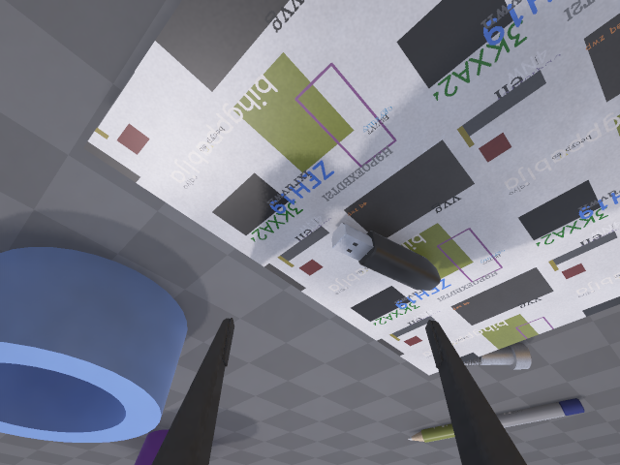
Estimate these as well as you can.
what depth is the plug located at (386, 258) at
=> Around 11.7 centimeters.
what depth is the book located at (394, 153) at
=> Around 10.3 centimeters.
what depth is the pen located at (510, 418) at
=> Around 28.0 centimeters.
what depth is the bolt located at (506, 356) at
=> Around 20.5 centimeters.
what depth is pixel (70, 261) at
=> Around 15.3 centimeters.
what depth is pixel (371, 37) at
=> Around 8.2 centimeters.
